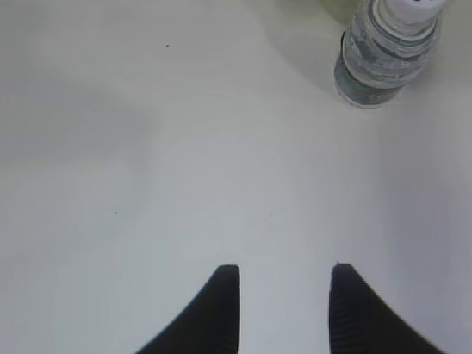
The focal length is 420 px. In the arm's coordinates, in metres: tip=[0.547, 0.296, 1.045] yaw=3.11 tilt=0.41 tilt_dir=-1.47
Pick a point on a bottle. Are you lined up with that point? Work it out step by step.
Bottle: at (389, 40)
Going straight down, the gripper lands at: (296, 235)
Gap right in the picture: about 0.055 m
Gap up in the picture: about 0.126 m
Picture right, in the arm's axes = (cos(yaw), sin(yaw)) = (cos(3.11), sin(3.11)) = (-1.000, 0.032)
Picture up, in the arm's axes = (-sin(yaw), cos(yaw)) = (-0.032, -1.000)
Move = gap right * picture right + gap up * picture up = 0.055 * (-1.000, 0.032) + 0.126 * (-0.032, -1.000) = (-0.059, -0.124) m
Goal = tip + move = (0.547, 0.296) + (-0.059, -0.124) = (0.488, 0.172) m
Length of the move = sqrt((-0.059)^2 + (-0.124)^2) = 0.137 m
Lined up (within 0.02 m)? 0.137 >= 0.02, so no
